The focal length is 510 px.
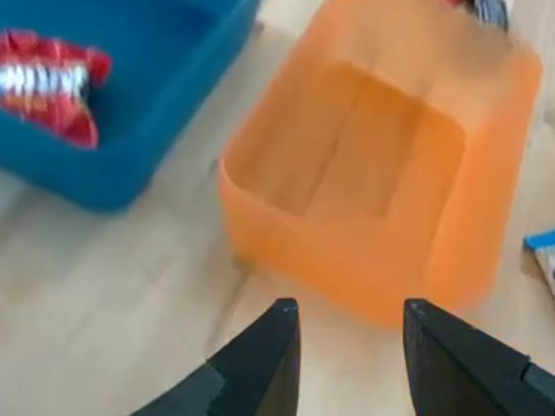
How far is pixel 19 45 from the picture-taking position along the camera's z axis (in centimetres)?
27.9

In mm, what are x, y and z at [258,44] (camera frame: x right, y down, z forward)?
(-12, -108, 341)

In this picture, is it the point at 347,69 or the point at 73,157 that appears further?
the point at 347,69

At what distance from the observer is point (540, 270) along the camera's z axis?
0.294 meters

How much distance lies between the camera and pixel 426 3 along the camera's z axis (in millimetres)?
300

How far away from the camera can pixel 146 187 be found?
0.271m

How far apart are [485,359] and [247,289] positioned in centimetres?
18.7

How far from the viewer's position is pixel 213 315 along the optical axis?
0.243 metres

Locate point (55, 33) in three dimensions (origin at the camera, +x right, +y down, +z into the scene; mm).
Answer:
(-131, -103, 310)

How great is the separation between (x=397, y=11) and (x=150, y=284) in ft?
0.714

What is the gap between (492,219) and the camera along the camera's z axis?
232 millimetres

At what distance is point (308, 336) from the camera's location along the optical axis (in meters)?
0.246

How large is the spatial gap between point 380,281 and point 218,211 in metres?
0.101

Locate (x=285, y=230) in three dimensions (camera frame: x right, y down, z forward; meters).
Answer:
(0.004, 0.010, 0.210)

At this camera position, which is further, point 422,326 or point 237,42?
point 237,42

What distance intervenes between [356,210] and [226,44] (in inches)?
4.59

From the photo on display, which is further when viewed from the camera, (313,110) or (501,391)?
(313,110)

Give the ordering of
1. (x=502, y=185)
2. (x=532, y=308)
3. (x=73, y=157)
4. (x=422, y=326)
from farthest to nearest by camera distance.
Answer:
(x=532, y=308) > (x=502, y=185) > (x=73, y=157) > (x=422, y=326)

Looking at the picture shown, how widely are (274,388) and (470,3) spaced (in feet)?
1.403

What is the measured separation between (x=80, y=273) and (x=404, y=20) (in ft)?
0.777

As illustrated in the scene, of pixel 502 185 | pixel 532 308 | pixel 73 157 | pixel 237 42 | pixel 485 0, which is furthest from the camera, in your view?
pixel 485 0

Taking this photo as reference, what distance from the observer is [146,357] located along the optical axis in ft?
0.744

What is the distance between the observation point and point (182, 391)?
0.215 feet
